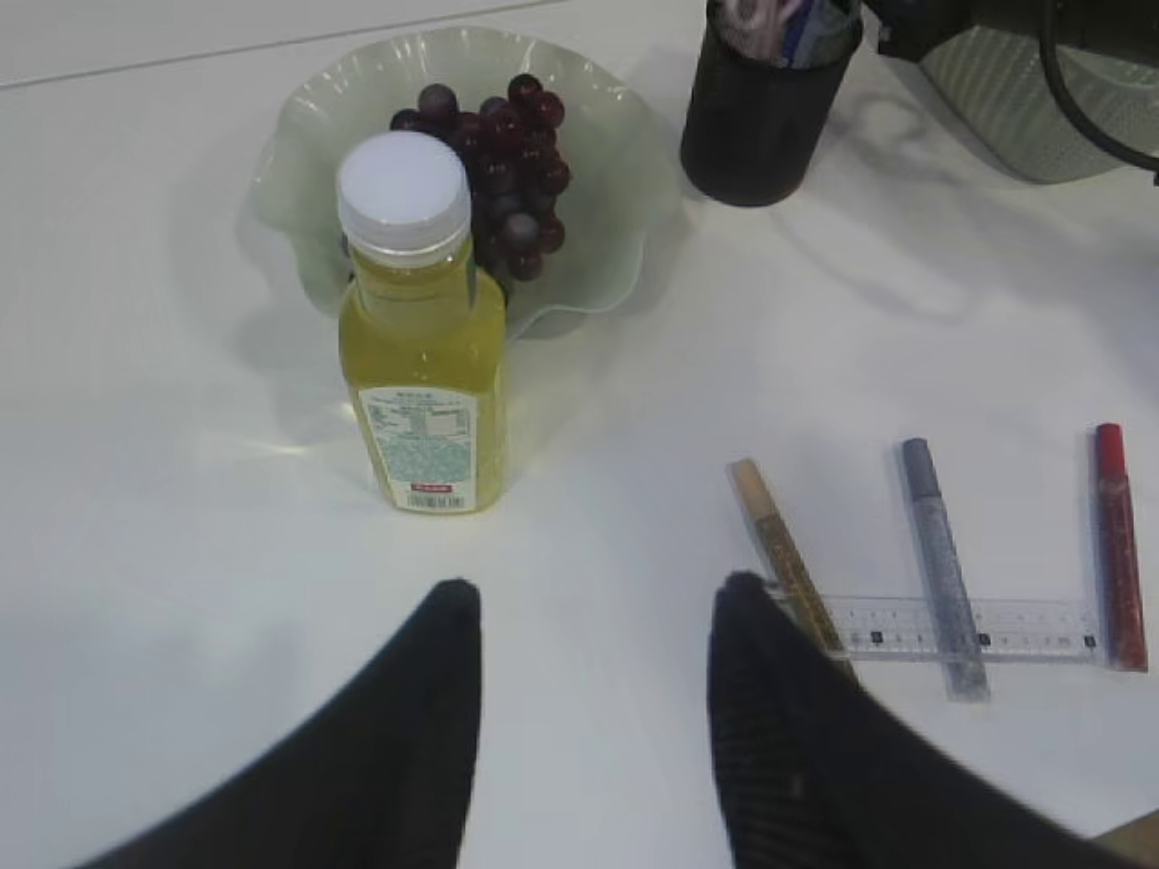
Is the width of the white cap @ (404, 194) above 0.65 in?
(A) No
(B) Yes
B
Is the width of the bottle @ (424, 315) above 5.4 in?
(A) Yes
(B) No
B
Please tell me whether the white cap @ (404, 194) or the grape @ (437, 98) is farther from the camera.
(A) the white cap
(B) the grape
B
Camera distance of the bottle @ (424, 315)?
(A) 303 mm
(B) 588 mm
A
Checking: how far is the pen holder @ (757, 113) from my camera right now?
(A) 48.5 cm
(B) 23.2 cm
A
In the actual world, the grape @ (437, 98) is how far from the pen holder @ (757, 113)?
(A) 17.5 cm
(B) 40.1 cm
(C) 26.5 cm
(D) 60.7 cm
A
